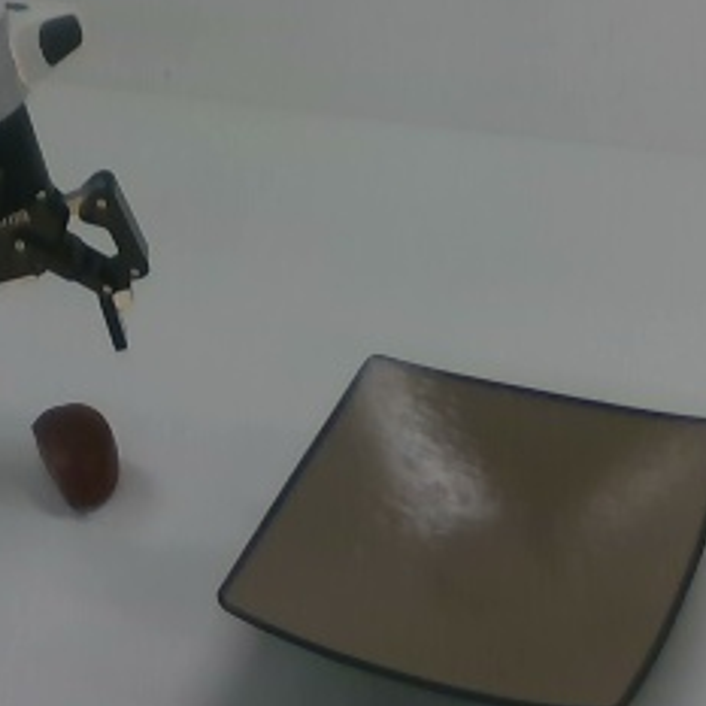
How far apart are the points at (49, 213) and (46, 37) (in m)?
0.097
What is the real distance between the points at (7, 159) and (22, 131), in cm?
1.8
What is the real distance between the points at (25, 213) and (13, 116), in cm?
5.8
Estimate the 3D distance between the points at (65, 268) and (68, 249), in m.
0.025
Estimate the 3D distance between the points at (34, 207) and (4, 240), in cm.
2.7
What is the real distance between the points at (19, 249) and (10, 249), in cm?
0.5
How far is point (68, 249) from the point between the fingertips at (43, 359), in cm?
7.0
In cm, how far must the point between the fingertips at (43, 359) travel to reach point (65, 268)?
7.5
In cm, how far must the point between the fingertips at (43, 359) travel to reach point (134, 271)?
8.6
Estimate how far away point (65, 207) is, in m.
1.004
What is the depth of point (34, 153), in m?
0.984
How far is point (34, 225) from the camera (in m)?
1.003
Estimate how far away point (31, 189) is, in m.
0.980
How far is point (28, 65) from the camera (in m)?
0.962
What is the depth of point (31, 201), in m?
0.996
